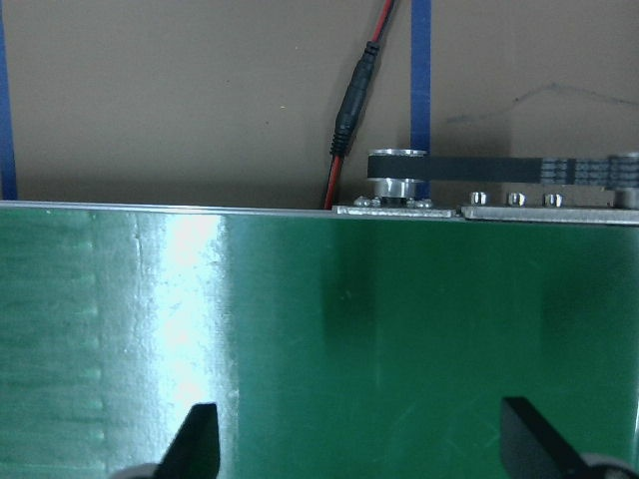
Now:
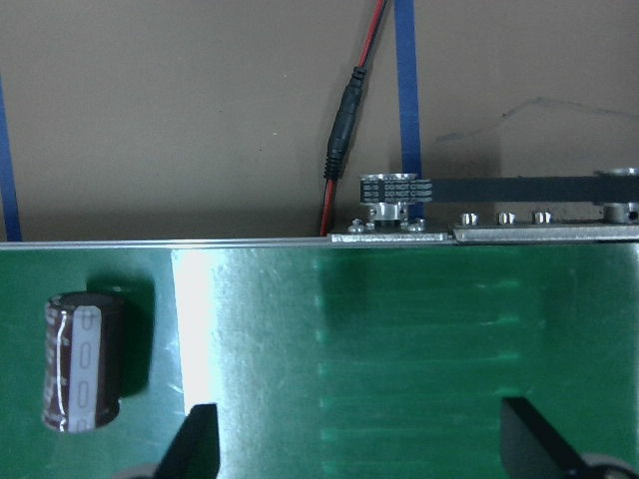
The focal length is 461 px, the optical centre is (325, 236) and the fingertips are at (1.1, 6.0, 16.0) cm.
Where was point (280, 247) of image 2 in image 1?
[284, 217]
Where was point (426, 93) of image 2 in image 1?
[439, 73]
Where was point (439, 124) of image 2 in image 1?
[451, 105]
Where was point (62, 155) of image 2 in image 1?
[63, 117]
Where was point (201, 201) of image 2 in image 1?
[203, 172]
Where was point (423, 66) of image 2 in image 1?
[438, 45]
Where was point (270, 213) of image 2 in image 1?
[273, 187]
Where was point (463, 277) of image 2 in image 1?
[470, 258]
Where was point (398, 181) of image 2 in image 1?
[407, 157]
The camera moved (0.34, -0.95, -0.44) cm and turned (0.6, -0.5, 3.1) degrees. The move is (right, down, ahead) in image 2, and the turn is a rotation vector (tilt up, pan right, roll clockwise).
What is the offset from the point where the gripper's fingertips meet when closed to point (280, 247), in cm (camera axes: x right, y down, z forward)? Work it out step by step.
Same point in image 1: (284, 217)
Lens distortion: small
Without the rotation = (284, 217) rotated by (-0.6, 0.5, -3.1) degrees = (287, 224)
Shift in y = 224 − 247 = -23 px
Pixels from centre = 224 − 236 = -12 px
Depth = (focal length × move down − pixels from centre × move ahead) / shift = (461 × (-0.95) − (-12) × (-0.44)) / (-23) = (-437.95 − 5.28) / (-23) = -443.23 / (-23) = 19.3 cm
Right of the camera = (x − centre x) × depth / focal length = (280 − 325) × 19.3 / 461 = -1.9 cm
Down from the camera = (y − centre y) × depth / focal length = (247 − 236) × 19.3 / 461 = 0.5 cm
From the fingertips = (right, down, depth) − fingertips = (-1.9, 0.5, 19.3) − (1.1, 6.0, 16.0) = (-3.0, -5.5, 3.3) cm
Would the fingertips close on that exact spot? no
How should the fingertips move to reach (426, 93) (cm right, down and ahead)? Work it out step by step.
Same point in image 1: (439, 73)
Lens distortion: small
Without the rotation = (439, 73) rotated by (-0.6, 0.5, -3.1) degrees = (434, 72)
Shift in y = 72 − 93 = -21 px
Pixels from centre = 72 − 236 = -164 px
Depth = (focal length × move down − pixels from centre × move ahead) / shift = (461 × (-0.95) − (-164) × (-0.44)) / (-21) = (-437.95 − 72.16) / (-21) = -510.11 / (-21) = 24.3 cm
Right of the camera = (x − centre x) × depth / focal length = (426 − 325) × 24.3 / 461 = 5.3 cm
Down from the camera = (y − centre y) × depth / focal length = (93 − 236) × 24.3 / 461 = -7.5 cm
From the fingertips = (right, down, depth) − fingertips = (5.3, -7.5, 24.3) − (1.1, 6.0, 16.0) = (4.2, -13.5, 8.3) cm
Would the fingertips close on that exact spot? no
